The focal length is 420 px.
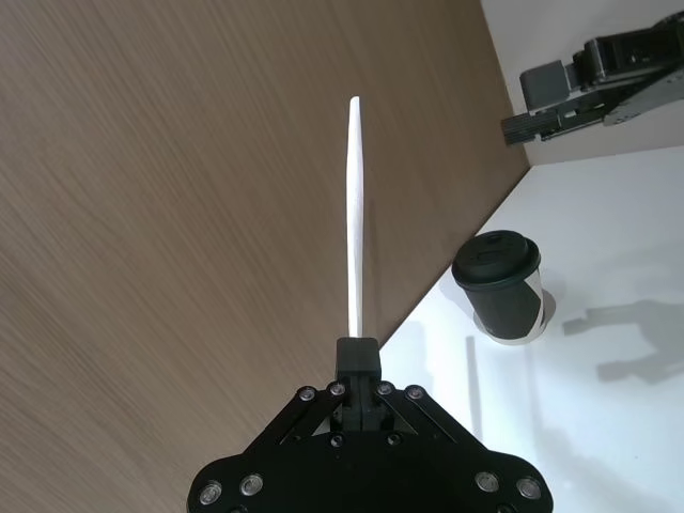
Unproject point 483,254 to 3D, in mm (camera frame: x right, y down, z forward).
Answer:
(147, -4, 432)

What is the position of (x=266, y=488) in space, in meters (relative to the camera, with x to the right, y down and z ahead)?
(-0.020, 0.061, 0.111)

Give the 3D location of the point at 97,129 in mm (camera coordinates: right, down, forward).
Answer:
(-198, -105, 339)

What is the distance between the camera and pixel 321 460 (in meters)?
0.118

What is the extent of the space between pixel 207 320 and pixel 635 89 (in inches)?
14.49

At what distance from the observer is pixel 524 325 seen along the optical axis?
1.425ft

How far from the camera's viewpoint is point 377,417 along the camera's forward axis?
0.489 ft

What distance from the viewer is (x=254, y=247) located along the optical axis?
0.435 m

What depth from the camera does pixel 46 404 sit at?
32.3 cm

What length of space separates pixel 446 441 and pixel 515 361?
1.121 ft

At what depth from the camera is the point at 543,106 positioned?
0.202m

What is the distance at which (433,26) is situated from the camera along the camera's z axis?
0.613m

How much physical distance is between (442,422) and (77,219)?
1.058ft

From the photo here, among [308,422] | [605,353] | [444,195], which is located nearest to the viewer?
[308,422]

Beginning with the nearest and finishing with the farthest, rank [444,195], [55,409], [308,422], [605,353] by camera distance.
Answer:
[308,422] < [55,409] < [605,353] < [444,195]

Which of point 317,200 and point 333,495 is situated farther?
point 317,200

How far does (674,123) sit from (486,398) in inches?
22.01

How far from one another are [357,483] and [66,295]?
312 mm

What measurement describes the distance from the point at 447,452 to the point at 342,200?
16.23 inches

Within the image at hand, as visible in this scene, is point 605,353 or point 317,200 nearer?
point 605,353

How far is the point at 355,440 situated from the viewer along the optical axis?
0.410 ft

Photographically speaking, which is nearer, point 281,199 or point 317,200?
point 281,199

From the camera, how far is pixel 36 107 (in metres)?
0.313
